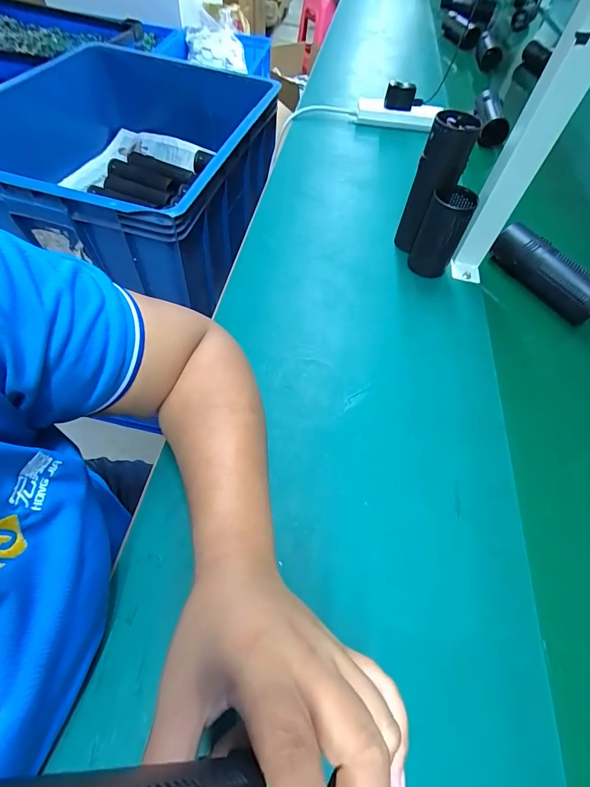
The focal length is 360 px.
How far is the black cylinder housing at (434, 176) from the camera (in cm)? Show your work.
Opposite edges: (458, 110), (408, 253)
Real size ≈ 20.3 cm
Apparent size = √((458 - 408)² + (253 - 110)²) = 151 px
Depth = focal length · real size / apparent size = 360 · 20.3 / 151 = 48.4 cm
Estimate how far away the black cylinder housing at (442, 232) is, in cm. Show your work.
Opposite edges: (463, 186), (419, 276)
Real size ≈ 13.5 cm
Apparent size = √((463 - 419)² + (276 - 186)²) = 100 px
Depth = focal length · real size / apparent size = 360 · 13.5 / 100 = 48.6 cm
